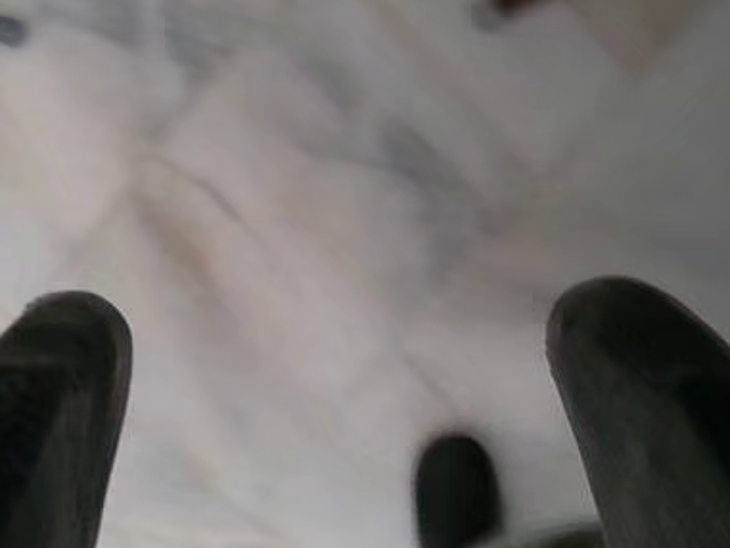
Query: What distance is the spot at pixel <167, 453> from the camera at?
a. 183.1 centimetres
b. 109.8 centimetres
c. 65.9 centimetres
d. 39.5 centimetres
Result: c
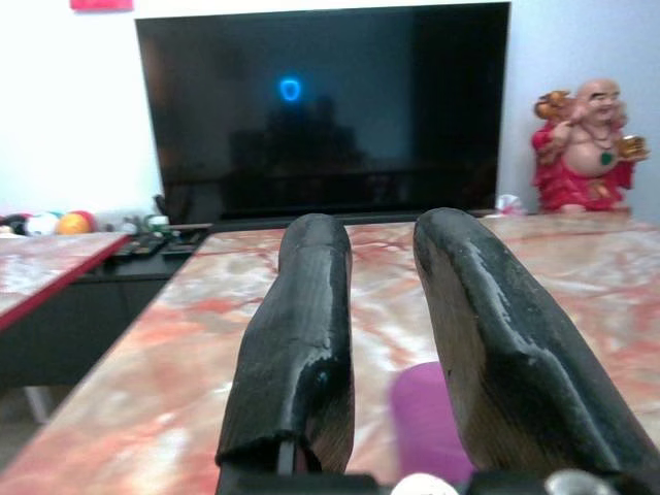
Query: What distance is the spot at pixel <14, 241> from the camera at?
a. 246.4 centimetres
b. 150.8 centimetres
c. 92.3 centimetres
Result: c
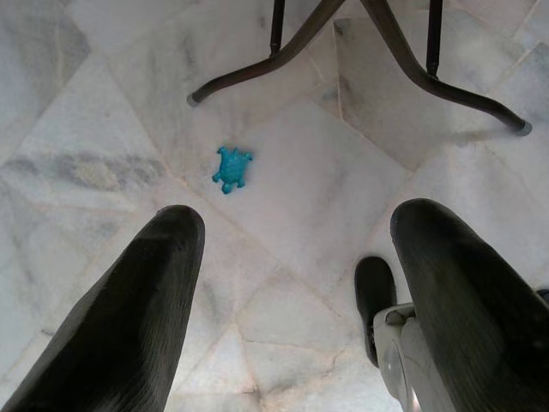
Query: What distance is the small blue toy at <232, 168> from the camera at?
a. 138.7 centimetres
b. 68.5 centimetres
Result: b
